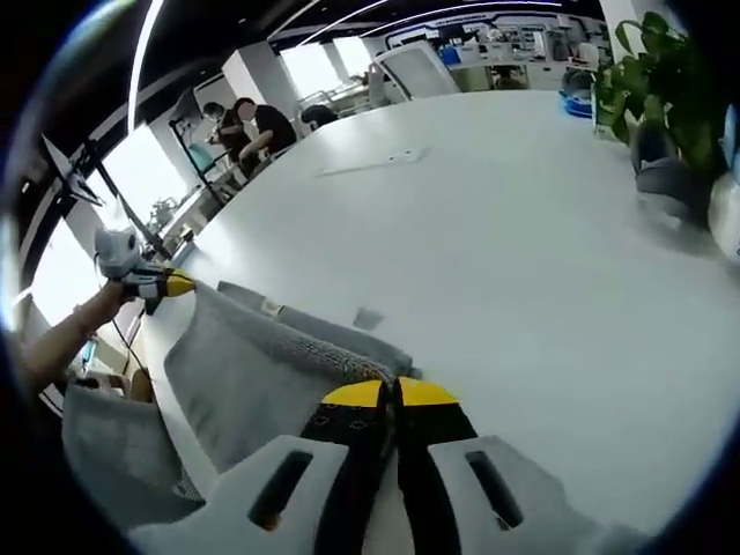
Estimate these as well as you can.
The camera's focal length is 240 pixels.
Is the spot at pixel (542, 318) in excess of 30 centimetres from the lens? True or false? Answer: false
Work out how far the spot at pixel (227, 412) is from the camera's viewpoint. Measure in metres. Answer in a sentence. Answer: Relative to the camera, the spot at pixel (227, 412) sits at a depth of 0.172 metres.
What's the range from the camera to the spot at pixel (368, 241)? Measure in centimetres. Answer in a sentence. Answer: Seen from the camera, the spot at pixel (368, 241) lies at a depth of 27.9 centimetres.
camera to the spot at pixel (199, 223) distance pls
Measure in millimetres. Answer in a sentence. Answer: From where the picture was taken, the spot at pixel (199, 223) is about 2417 millimetres away.
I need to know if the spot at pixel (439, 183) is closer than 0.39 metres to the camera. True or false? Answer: true
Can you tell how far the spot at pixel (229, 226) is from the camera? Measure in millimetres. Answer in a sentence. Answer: The z-distance from the camera to the spot at pixel (229, 226) is 553 millimetres.
